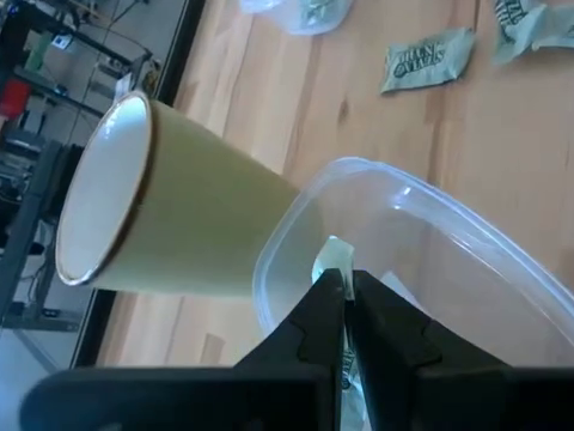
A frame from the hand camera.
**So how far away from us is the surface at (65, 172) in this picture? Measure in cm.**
235.2 centimeters

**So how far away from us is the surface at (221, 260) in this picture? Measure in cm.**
19.2 centimeters

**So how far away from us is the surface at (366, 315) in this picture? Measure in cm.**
8.1 centimeters

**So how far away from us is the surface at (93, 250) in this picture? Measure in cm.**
17.1 centimeters

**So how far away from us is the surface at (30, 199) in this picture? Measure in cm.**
236.7 centimeters

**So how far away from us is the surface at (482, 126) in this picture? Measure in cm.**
18.1 centimeters

